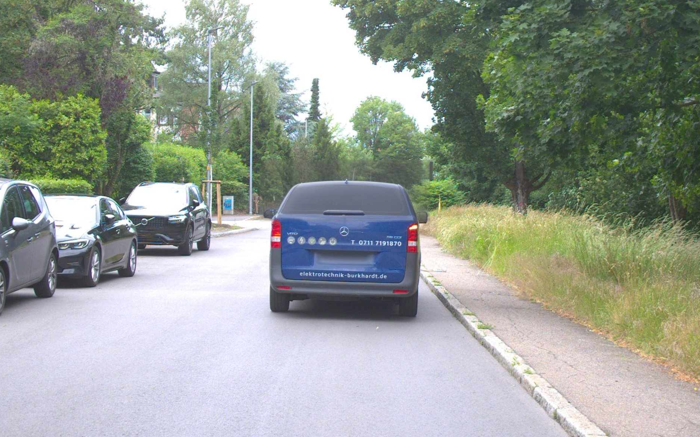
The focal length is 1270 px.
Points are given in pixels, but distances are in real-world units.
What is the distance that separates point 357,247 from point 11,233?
4.01 meters

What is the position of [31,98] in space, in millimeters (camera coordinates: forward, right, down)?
(42054, -10520, -3930)

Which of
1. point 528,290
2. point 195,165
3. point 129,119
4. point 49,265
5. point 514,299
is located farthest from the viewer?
point 195,165

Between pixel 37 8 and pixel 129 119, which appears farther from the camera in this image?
pixel 129 119

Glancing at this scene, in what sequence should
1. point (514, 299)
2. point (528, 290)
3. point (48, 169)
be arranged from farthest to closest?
point (48, 169) > point (528, 290) > point (514, 299)

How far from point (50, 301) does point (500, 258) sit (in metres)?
11.2

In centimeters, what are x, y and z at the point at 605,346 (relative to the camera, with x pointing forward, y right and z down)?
(1294, 260, 129)

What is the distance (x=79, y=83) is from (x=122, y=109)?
2.19 metres

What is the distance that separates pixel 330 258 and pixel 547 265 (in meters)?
5.14

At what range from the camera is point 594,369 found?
432 inches

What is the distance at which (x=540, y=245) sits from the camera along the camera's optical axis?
2129 cm

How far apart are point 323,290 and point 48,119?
95.7ft

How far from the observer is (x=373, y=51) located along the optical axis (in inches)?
2225

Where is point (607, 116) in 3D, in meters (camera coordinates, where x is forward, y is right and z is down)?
(19.65, 3.97, -1.56)

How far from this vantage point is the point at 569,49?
48.4 feet

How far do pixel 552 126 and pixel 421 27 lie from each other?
128 feet

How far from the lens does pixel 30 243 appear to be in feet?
51.2

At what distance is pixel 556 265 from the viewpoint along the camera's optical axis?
1851 cm

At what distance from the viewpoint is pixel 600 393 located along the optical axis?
973 cm

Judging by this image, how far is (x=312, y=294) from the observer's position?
14857 millimetres

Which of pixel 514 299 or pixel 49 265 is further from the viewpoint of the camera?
pixel 514 299

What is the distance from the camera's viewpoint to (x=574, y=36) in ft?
48.0

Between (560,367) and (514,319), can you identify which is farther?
(514,319)
